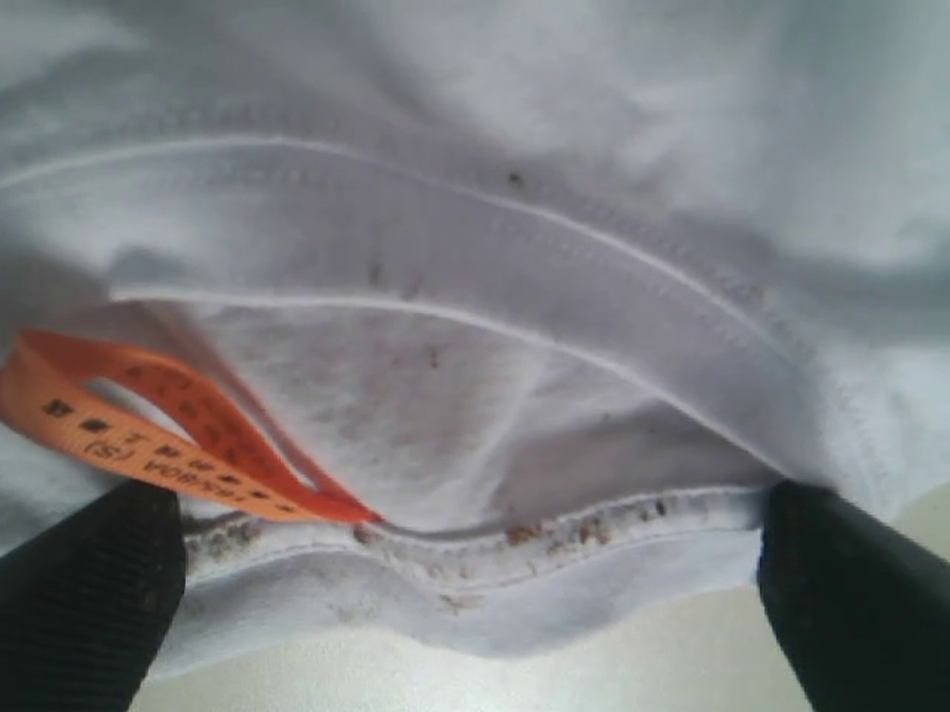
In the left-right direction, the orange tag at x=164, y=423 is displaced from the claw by 4.0 cm to the left.
